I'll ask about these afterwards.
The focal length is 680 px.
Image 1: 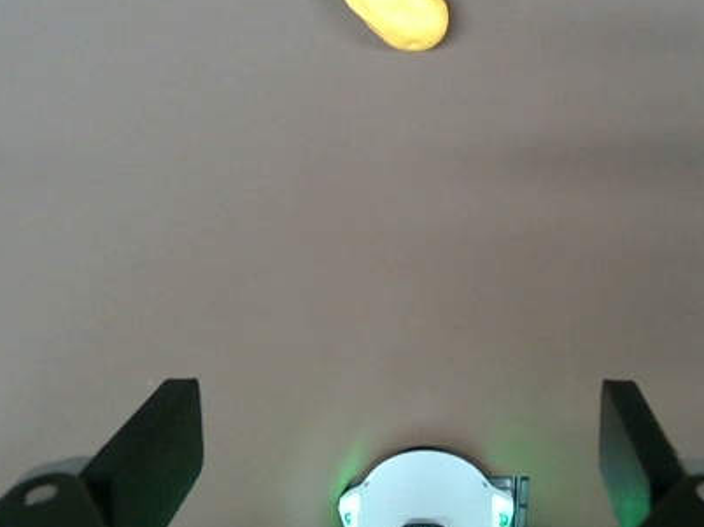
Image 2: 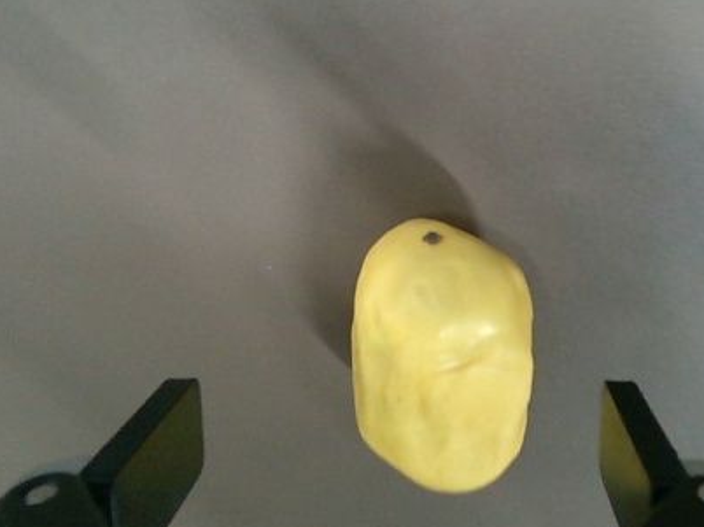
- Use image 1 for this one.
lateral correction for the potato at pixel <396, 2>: left
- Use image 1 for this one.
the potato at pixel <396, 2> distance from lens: 20 inches
